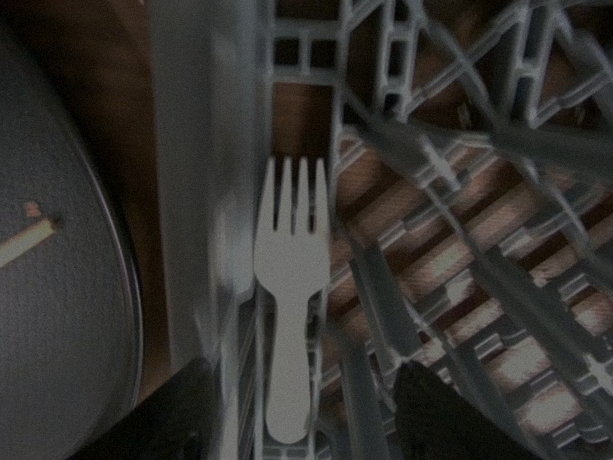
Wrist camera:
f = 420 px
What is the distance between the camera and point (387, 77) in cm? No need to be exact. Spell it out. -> sixteen centimetres
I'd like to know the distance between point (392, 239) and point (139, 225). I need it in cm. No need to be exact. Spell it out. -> eleven centimetres
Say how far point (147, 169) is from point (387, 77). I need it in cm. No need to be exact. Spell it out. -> eleven centimetres
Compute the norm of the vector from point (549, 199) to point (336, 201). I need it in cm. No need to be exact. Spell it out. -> nine centimetres
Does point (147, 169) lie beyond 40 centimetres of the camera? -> nope
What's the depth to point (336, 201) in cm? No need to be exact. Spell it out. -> eighteen centimetres
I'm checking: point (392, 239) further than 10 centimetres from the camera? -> yep
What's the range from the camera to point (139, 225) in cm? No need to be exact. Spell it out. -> nineteen centimetres
